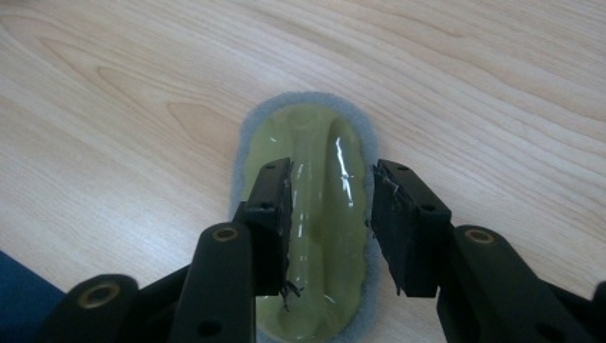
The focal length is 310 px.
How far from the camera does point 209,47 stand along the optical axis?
0.207 metres

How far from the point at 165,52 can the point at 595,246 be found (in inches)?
11.25

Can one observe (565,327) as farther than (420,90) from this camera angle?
No

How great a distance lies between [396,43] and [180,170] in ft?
0.525

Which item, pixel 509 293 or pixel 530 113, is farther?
pixel 530 113

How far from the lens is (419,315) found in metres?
0.169

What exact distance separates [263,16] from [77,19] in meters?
0.131

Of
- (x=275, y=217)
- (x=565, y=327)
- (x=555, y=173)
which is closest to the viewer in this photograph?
(x=565, y=327)

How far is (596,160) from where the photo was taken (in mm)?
181

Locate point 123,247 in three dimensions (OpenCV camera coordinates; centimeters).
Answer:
(-10.6, 4.6, 18.3)

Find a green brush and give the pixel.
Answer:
(315,215)

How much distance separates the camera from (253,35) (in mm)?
208

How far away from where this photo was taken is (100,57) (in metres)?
0.209

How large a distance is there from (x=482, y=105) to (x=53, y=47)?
0.287 m

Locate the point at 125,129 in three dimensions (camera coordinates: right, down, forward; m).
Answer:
(-0.113, -0.027, 0.198)

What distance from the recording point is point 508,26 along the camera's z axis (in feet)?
0.661

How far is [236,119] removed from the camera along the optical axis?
0.643ft

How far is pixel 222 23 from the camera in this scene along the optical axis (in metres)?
0.211
